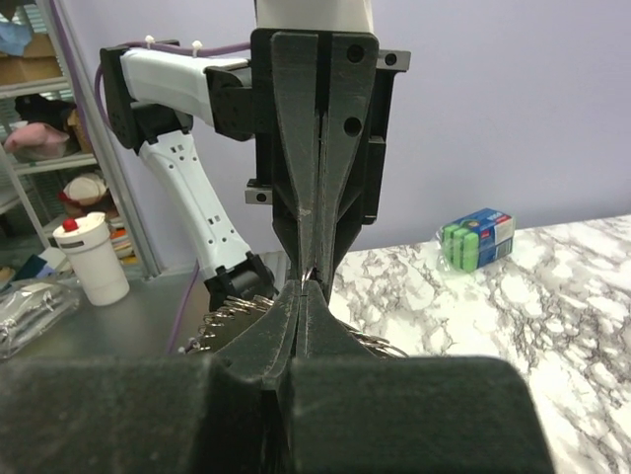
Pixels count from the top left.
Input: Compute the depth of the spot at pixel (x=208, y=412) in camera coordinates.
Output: 3.7 cm
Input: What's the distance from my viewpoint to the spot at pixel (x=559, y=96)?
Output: 72.5 cm
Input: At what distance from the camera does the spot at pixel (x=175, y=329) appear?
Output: 64.6 cm
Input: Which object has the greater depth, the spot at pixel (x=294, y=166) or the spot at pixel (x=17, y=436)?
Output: the spot at pixel (x=294, y=166)
